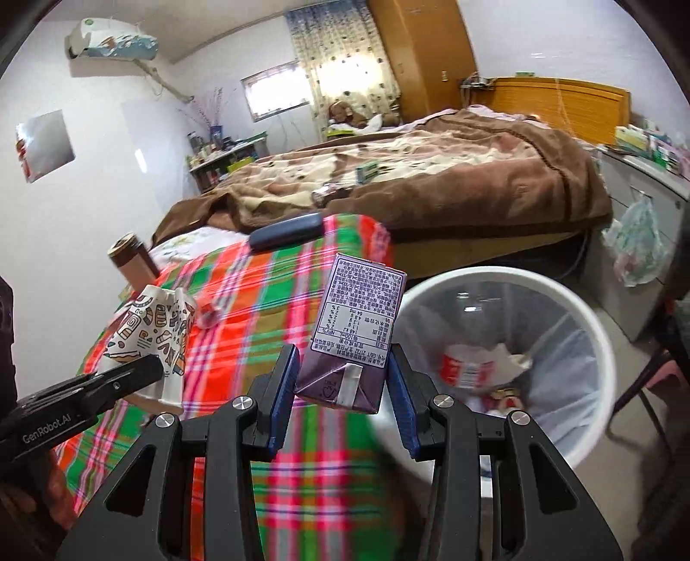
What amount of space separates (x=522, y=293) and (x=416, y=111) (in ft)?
7.382

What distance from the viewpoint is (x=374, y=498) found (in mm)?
137

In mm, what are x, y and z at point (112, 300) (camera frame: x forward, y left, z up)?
(1113, 1283, -77)

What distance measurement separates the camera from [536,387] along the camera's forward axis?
0.238 metres

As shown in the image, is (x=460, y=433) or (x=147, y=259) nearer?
(x=460, y=433)

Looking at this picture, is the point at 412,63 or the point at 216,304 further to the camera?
the point at 412,63

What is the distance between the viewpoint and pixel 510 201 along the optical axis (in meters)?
0.590

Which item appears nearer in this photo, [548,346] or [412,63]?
[548,346]

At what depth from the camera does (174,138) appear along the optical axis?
1835 mm

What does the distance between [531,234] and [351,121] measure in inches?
84.77

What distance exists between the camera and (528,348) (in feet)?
0.886

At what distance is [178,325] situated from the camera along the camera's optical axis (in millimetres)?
158

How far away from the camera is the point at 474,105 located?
1.334 metres

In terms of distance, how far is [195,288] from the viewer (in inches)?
16.99

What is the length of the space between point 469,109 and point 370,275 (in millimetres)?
1939

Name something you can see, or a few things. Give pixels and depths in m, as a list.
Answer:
- purple carton (356,332): 0.110 m
- white bin (556,302): 0.214 m

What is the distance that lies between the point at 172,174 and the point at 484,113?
2.425 metres

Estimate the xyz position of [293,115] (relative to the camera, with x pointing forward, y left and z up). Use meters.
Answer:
(2.270, 0.446, 1.738)
